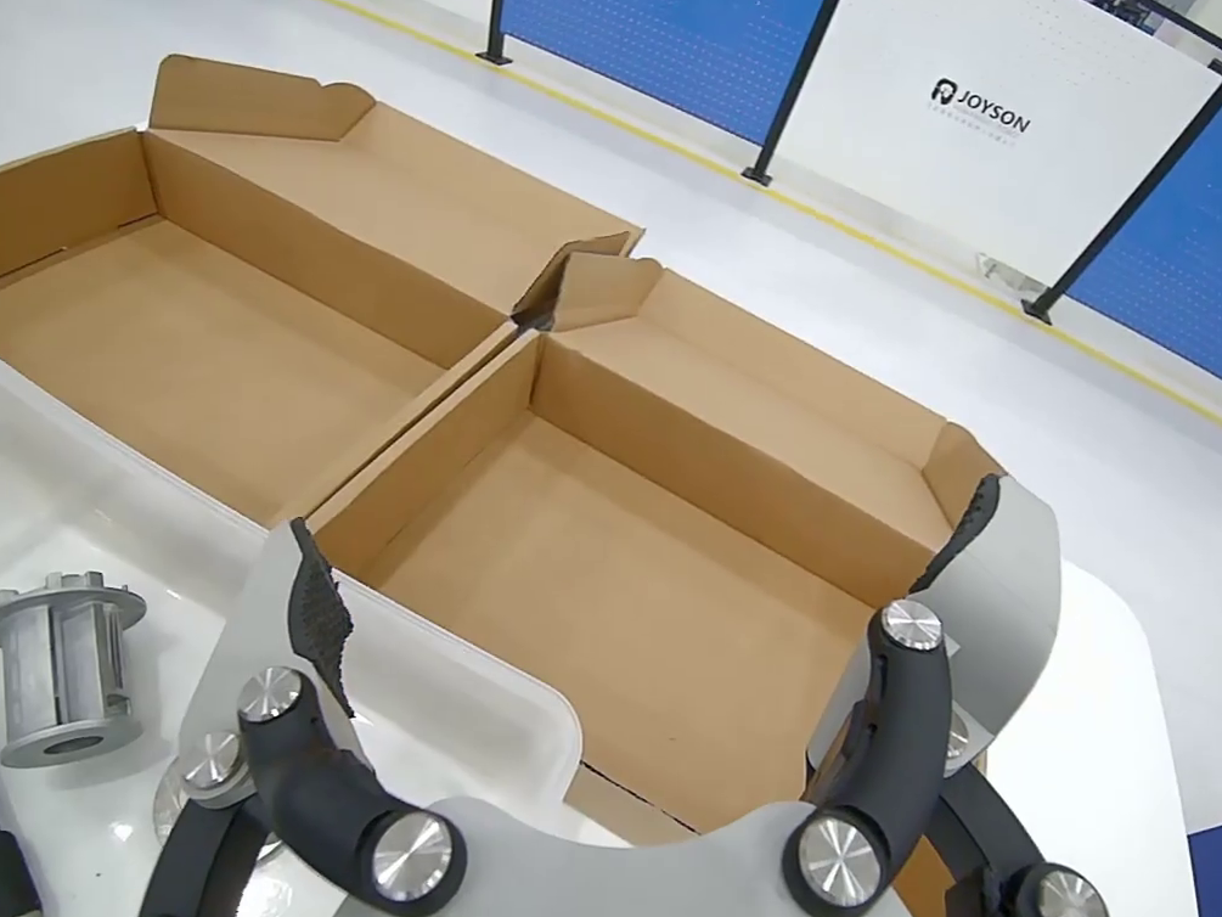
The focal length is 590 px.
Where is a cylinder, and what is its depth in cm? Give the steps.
Location: (61, 676)
Edges: (49, 577), (89, 756)
Size in pixels = √((89 - 49)² + (756 - 577)²) = 183 px
Real size ≈ 7.2 cm
Depth = focal length × real size / size in pixels = 590 × 7.2 / 183 = 23.2 cm
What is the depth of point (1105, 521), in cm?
173.2
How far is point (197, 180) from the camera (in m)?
0.400
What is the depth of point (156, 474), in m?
0.213
